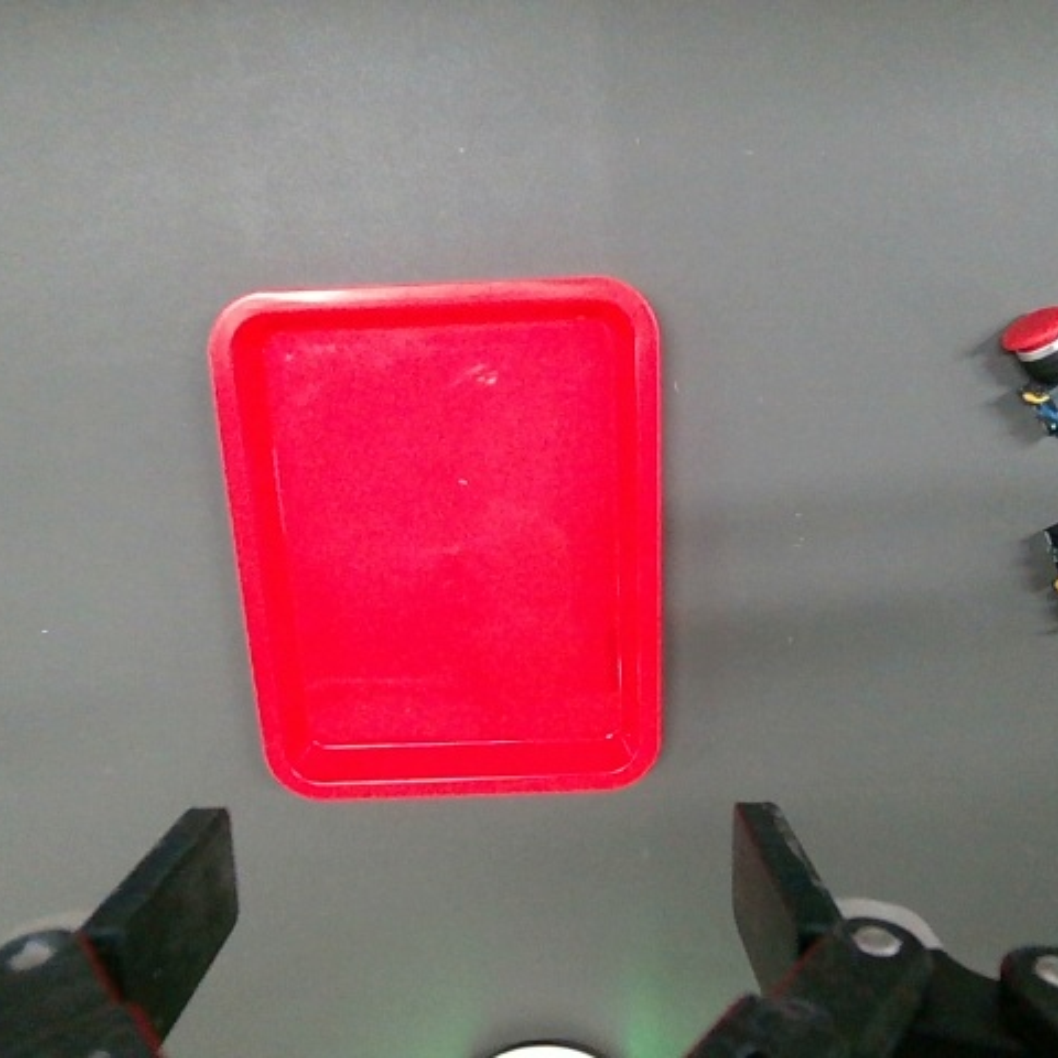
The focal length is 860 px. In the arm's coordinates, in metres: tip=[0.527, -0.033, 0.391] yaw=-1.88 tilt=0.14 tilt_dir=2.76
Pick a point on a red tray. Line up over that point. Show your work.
Red tray: at (441, 450)
Where the gripper would land: (529, 495)
Gap right in the picture: about -0.055 m
Gap up in the picture: about 0.030 m
Picture right, in the arm's axes = (cos(yaw), sin(yaw)) = (cos(-1.88), sin(-1.88)) = (-0.304, -0.953)
Picture up, in the arm's axes = (-sin(yaw), cos(yaw)) = (0.953, -0.304)
Move = gap right * picture right + gap up * picture up = -0.055 * (-0.304, -0.953) + 0.030 * (0.953, -0.304) = (0.045, 0.043) m
Target = tip + move = (0.527, -0.033) + (0.045, 0.043) = (0.572, 0.010) m
Distance to move = sqrt(0.045^2 + 0.043^2) = 0.062 m
Lined up before moving (within 0.02 m)? 0.062 >= 0.02, so no
